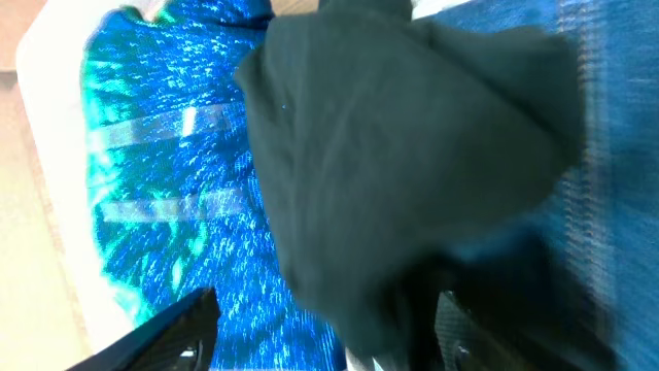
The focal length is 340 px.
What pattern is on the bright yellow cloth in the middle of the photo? The cloth in the middle is dark grey or black rather than bright yellow, and it has no visible pattern.
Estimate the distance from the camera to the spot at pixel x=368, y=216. 10 cm
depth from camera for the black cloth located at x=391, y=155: 10 cm
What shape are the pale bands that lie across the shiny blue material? The pale bands are long, narrow, straight strips.
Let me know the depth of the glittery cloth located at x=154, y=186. 18 cm
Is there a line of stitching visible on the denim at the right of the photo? Yes, there is.
